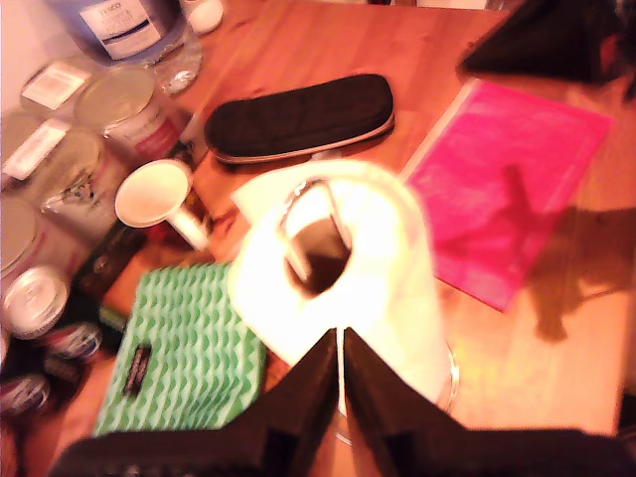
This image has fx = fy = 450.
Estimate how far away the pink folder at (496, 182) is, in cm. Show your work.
Real size ≈ 17.0 cm
Endpoints: (423, 143), (559, 216)
Size in the image = √((559 − 423)² + (216 − 143)²) = 154 px
Depth = focal length × real size ÷ size in the image = 450 × 17.0 ÷ 154 = 49.7 cm
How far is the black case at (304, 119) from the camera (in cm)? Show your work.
Real size ≈ 23.2 cm
Endpoints: (207, 141), (392, 101)
Size in the image = √((392 − 207)² + (141 − 101)²) = 189 px
Depth = focal length × real size ÷ size in the image = 450 × 23.2 ÷ 189 = 55.2 cm
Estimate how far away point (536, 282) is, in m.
0.428
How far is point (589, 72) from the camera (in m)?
0.273
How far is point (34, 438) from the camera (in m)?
0.458
